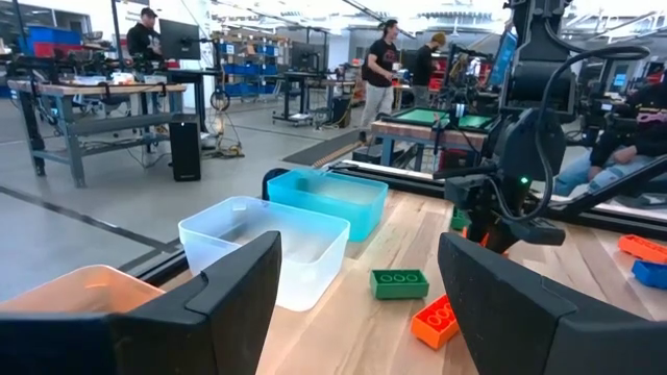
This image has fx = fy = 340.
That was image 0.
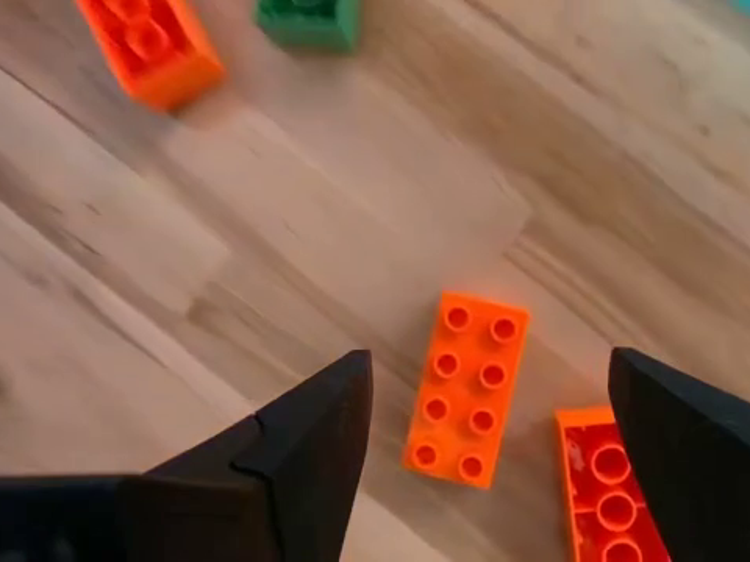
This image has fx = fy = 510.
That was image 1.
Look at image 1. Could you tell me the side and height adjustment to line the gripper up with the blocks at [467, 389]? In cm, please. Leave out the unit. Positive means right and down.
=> -0.4, 4.1
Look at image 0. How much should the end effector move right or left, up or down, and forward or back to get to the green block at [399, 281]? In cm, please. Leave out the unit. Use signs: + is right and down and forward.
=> 6.4, 18.0, 23.9
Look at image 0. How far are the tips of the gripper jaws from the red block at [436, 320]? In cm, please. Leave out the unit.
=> 26.9
